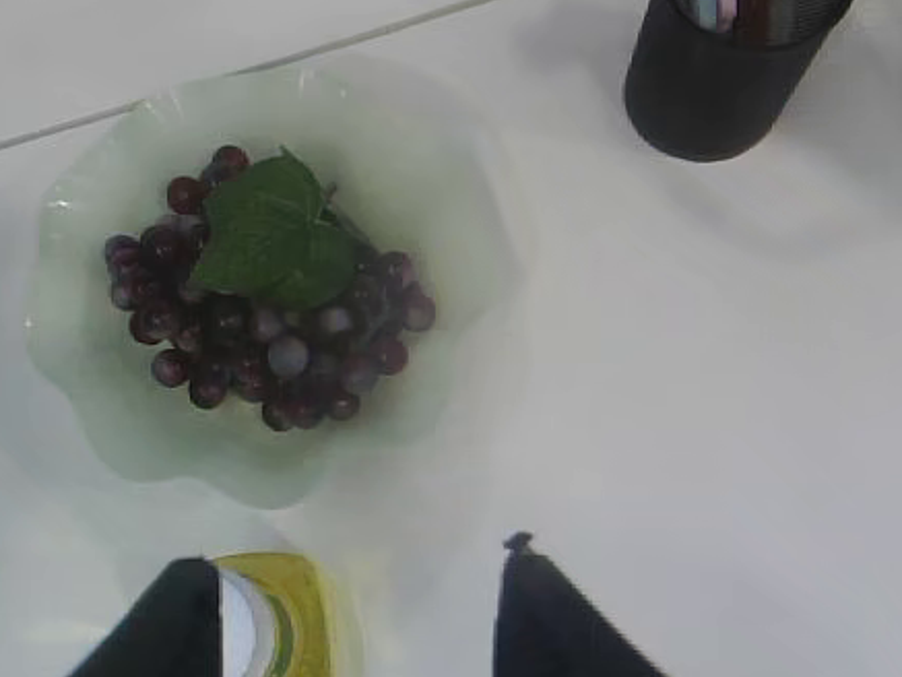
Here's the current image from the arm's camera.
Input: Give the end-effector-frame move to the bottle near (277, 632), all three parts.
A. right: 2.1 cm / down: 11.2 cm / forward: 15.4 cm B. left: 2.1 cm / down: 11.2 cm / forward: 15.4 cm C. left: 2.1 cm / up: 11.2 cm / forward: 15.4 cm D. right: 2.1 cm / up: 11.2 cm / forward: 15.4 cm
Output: B. left: 2.1 cm / down: 11.2 cm / forward: 15.4 cm
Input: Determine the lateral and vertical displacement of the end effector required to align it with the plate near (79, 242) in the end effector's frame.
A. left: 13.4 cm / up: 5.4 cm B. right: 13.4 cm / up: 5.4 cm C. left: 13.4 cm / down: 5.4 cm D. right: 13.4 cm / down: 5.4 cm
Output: C. left: 13.4 cm / down: 5.4 cm
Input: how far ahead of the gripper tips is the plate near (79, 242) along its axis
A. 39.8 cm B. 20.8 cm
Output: A. 39.8 cm
